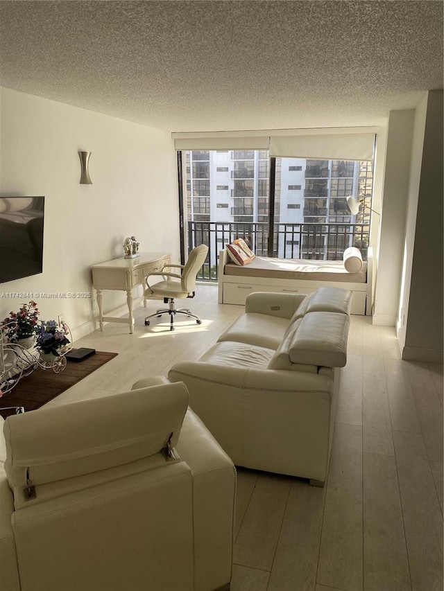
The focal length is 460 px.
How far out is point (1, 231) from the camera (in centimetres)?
335

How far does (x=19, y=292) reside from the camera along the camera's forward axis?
12.3ft

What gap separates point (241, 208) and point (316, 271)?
6.78 ft

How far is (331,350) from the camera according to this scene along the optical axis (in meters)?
2.23

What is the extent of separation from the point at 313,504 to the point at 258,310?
6.26 ft

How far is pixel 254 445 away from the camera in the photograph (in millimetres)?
2326

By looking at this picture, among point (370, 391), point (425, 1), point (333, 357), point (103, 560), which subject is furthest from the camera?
point (370, 391)

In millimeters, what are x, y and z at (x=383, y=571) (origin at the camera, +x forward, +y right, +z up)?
(1821, 644, -1103)

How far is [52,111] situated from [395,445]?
3771 mm

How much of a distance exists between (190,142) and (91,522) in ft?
19.7

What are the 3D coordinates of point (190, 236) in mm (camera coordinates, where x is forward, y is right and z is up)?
(7492, -519, 969)

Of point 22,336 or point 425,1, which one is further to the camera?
point 22,336

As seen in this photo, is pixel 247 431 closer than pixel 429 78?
Yes

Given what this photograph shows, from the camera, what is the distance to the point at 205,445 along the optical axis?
161 cm

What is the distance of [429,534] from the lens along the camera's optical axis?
79.3 inches

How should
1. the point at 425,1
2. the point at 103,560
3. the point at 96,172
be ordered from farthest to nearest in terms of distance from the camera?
the point at 96,172, the point at 425,1, the point at 103,560

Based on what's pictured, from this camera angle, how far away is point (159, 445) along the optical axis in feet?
4.86

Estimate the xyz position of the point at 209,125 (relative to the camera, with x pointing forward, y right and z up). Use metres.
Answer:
(5.57, -0.15, 2.08)

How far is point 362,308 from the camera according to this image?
5500 millimetres

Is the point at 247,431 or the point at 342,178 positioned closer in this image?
the point at 247,431

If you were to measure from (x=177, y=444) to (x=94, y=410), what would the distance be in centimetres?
44

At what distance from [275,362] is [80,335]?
285 cm

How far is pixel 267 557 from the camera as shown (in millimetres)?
1889
